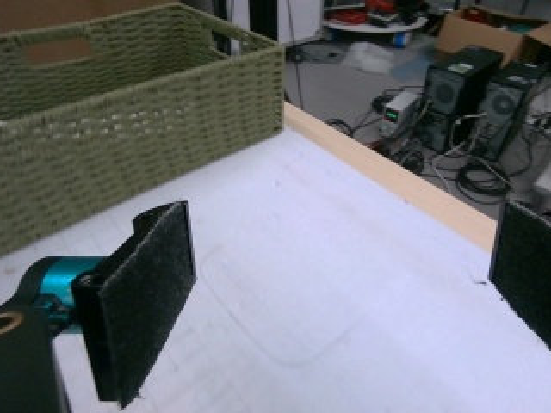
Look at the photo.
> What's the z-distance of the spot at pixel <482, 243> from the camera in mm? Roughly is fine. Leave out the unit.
371
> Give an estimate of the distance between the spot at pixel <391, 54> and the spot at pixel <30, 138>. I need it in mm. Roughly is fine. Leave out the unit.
2667
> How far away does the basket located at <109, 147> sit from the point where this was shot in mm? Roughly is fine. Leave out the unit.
376
